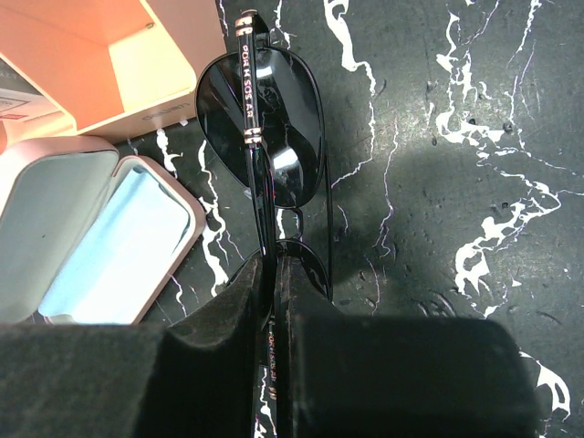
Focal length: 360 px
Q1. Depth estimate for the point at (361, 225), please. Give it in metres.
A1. 0.200 m.

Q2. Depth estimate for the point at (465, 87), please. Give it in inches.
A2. 6.8 in.

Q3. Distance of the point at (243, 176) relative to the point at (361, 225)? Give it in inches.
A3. 3.1 in.

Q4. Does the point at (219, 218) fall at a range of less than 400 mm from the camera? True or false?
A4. True.

